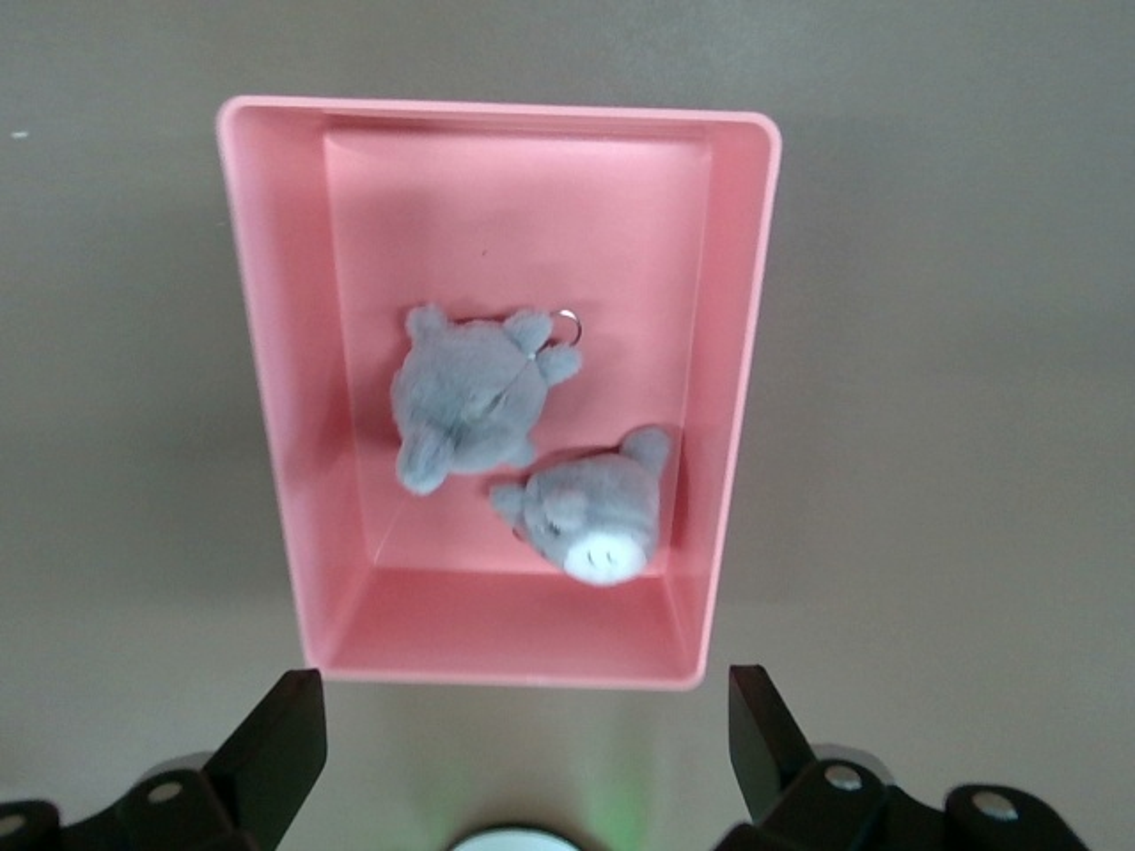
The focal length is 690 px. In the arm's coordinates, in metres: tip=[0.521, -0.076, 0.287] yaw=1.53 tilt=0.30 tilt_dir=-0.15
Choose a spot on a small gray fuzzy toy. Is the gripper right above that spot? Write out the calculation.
Small gray fuzzy toy: pixel (586, 513)
Spot straight below the gripper: (561, 355)
Gap right in the picture ~ 0.014 m
Gap up in the picture ~ -0.087 m
Picture right, in the arm's axes = (cos(yaw), sin(yaw)) = (cos(1.53), sin(1.53)) = (0.041, 0.999)
Picture up, in the arm's axes = (-sin(yaw), cos(yaw)) = (-0.999, 0.041)
Move = gap right * picture right + gap up * picture up = 0.014 * (0.041, 0.999) + (-0.087) * (-0.999, 0.041) = (0.087, 0.010) m
Goal = tip + move = (0.521, -0.076) + (0.087, 0.010) = (0.608, -0.066) m
Distance to move = sqrt(0.087**2 + 0.010**2) = 0.088 m
Lined up (within 0.02 m)? 0.088 >= 0.02, so no
